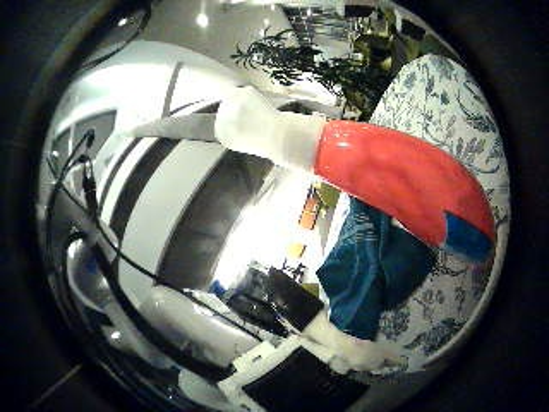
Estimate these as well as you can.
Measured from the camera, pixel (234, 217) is 3.00 meters away.
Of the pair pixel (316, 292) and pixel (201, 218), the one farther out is pixel (201, 218).
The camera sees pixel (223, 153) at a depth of 1.98 meters.
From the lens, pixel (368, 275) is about 0.21 meters away.
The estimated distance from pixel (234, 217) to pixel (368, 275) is 3.01 meters.
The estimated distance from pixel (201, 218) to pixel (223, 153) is 1.14 meters.
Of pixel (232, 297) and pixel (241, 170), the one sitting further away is pixel (232, 297).
